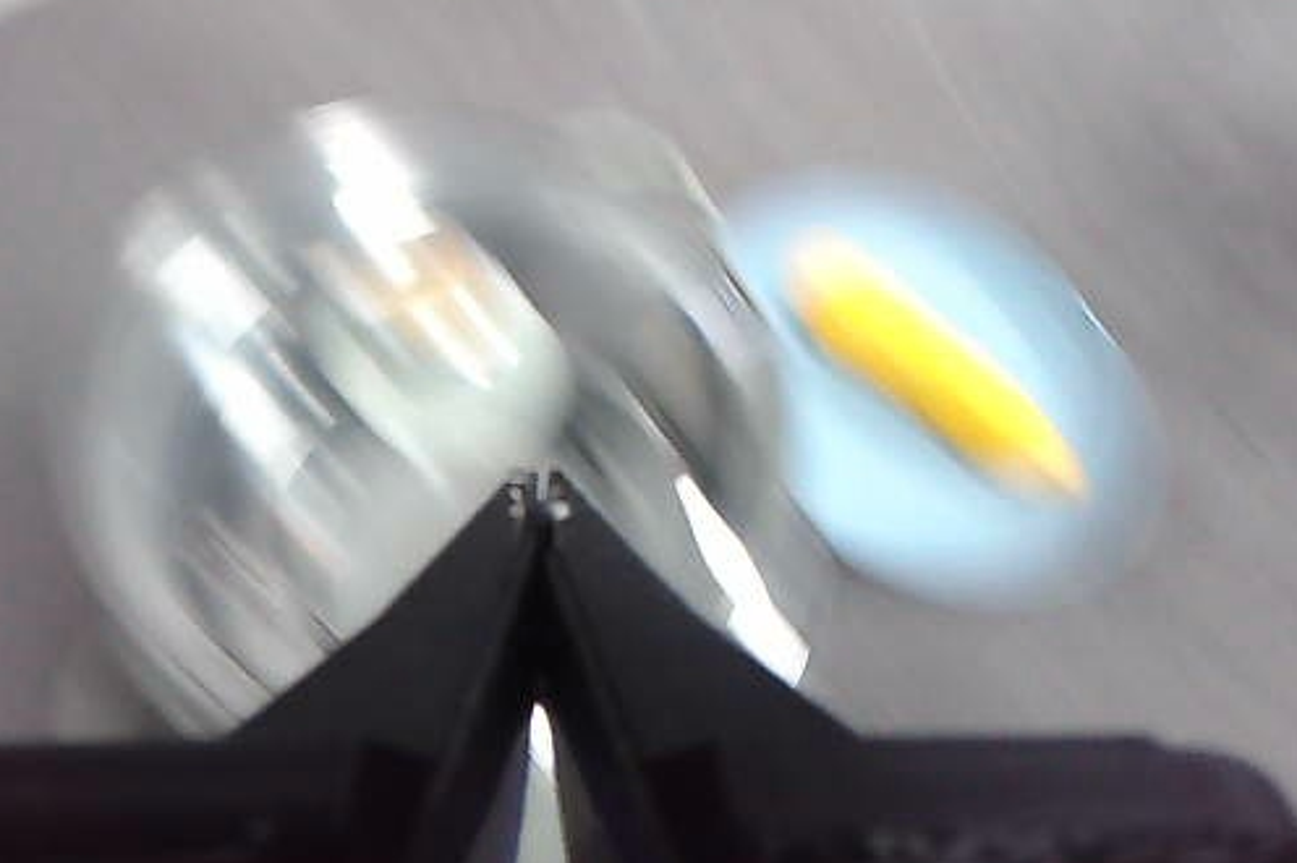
To move the light-blue plate near 903,511 toward the middle of the image, do I slide it right or left? left
Pushing the yellow corn from its left side in the image, would it travel toward the middle or the edge of the photo? the edge
